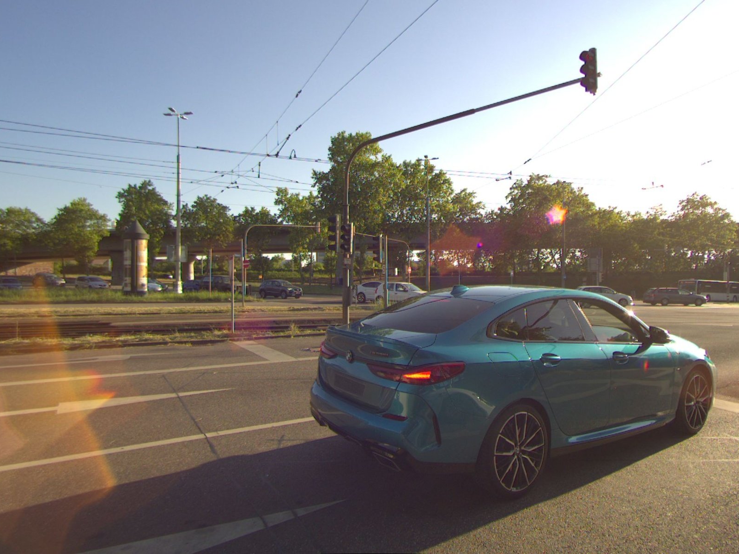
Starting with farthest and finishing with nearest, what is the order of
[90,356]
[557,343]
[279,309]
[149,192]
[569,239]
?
1. [149,192]
2. [569,239]
3. [279,309]
4. [90,356]
5. [557,343]

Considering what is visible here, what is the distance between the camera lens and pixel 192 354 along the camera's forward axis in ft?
28.9

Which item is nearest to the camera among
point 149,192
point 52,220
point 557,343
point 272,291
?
point 557,343

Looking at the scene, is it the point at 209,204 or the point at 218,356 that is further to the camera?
the point at 209,204

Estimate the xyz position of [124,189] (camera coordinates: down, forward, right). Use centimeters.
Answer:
(-1259, 6884, -3663)

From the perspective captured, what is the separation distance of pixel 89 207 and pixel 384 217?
174ft

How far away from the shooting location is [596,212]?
70280 mm

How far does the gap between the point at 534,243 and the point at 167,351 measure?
65503 millimetres

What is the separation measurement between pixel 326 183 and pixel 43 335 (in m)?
40.5

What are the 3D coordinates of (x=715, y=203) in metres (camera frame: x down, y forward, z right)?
(-12.10, 77.51, 59.57)

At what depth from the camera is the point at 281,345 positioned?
1012 cm

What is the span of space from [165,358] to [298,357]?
242 centimetres

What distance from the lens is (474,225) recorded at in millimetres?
77159

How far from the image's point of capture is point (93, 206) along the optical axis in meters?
76.8

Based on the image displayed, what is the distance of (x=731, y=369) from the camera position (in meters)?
7.79

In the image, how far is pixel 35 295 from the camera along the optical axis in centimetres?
2744

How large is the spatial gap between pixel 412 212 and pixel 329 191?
10.9m

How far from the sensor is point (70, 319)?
53.5ft

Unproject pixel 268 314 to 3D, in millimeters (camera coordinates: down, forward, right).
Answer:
(1482, 18791, -4154)

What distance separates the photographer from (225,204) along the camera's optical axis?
257 feet

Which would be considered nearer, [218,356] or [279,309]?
[218,356]

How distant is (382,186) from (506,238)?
1318 inches
